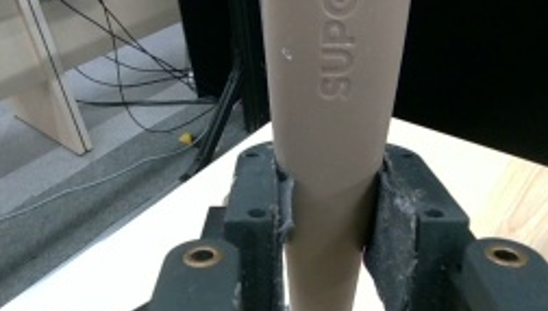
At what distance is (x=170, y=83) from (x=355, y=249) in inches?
84.07

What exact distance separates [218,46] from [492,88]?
0.91 metres

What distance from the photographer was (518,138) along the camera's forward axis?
108.6 cm

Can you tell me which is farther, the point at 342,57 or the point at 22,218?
the point at 22,218

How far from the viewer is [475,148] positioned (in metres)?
0.60

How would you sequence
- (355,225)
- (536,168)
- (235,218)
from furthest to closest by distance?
(536,168)
(355,225)
(235,218)

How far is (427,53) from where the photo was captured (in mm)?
1118

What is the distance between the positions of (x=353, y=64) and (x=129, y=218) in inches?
58.62

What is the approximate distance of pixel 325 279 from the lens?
4.24 inches

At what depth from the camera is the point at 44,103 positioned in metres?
1.73

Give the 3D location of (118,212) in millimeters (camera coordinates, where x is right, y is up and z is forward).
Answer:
(-491, -179, 1510)

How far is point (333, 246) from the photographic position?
9.9 cm

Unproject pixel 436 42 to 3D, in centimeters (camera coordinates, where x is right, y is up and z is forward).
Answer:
(38.0, 26.5, 108.9)

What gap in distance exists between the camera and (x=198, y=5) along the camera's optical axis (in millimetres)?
1527

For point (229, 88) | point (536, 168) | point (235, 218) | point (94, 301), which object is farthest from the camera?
point (229, 88)

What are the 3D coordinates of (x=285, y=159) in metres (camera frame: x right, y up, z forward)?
(0.002, -0.001, 0.090)

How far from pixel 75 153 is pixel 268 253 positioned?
185.0cm

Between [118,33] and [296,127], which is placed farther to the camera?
[118,33]

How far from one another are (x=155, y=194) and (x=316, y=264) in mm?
1511

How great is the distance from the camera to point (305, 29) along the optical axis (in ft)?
0.25

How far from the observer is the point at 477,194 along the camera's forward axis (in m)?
0.53

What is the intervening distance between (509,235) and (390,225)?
45.8 cm

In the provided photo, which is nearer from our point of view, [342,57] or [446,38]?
[342,57]
